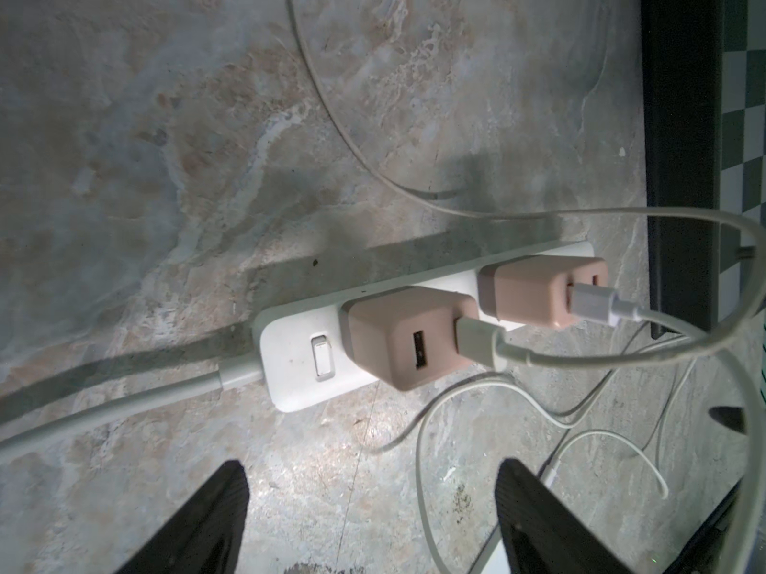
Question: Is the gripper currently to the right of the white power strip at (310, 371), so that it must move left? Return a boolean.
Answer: True

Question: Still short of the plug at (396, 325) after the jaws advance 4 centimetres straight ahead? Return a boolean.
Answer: False

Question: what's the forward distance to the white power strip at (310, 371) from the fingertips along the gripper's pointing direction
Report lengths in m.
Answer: Around 0.047 metres

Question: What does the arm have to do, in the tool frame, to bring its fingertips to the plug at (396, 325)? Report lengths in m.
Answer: Right by 0.009 metres, up by 0.030 metres and forward by 0.028 metres

